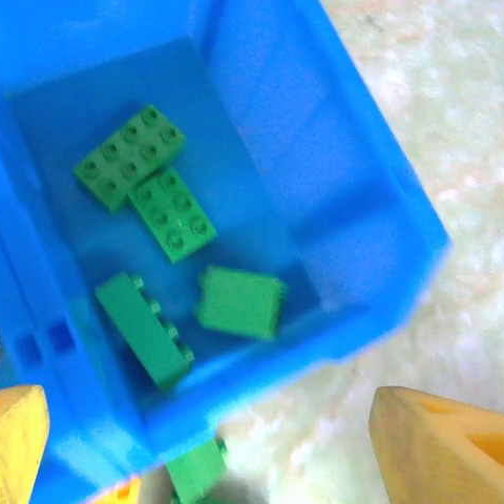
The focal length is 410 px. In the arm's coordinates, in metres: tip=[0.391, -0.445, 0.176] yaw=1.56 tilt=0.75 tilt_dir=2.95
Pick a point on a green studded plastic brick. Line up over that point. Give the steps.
Green studded plastic brick: at (148, 142)
Spot straight below the gripper: (170, 360)
Error right in the picture ≈ -0.016 m
Error up in the picture ≈ 0.126 m
Picture right, in the arm's axes = (cos(yaw), sin(yaw)) = (cos(1.56), sin(1.56)) = (0.011, 1.000)
Picture up, in the arm's axes = (-sin(yaw), cos(yaw)) = (-1.000, 0.011)
Move = error right · picture right + error up · picture up = -0.016 · (0.011, 1.000) + 0.126 · (-1.000, 0.011) = (-0.126, -0.015) m
Goal = tip + move = (0.391, -0.445) + (-0.126, -0.015) = (0.265, -0.460) m
Distance to move = √((-0.126)² + (-0.015)²) = 0.127 m
Lined up to begin with (within 0.02 m)? 0.127 ≥ 0.02, so no
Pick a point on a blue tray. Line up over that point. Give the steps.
Blue tray: at (295, 167)
Spot straight below the gripper: (170, 360)
Error right in the picture ≈ 0.065 m
Error up in the picture ≈ 0.105 m
Picture right, in the arm's axes = (cos(yaw), sin(yaw)) = (cos(1.56), sin(1.56)) = (0.011, 1.000)
Picture up, in the arm's axes = (-sin(yaw), cos(yaw)) = (-1.000, 0.011)
Move = error right · picture right + error up · picture up = 0.065 · (0.011, 1.000) + 0.105 · (-1.000, 0.011) = (-0.104, 0.066) m
Goal = tip + move = (0.391, -0.445) + (-0.104, 0.066) = (0.287, -0.379) m
Distance to move = √((-0.104)² + 0.066²) = 0.123 m
Lined up to begin with (within 0.02 m)? 0.123 ≥ 0.02, so no
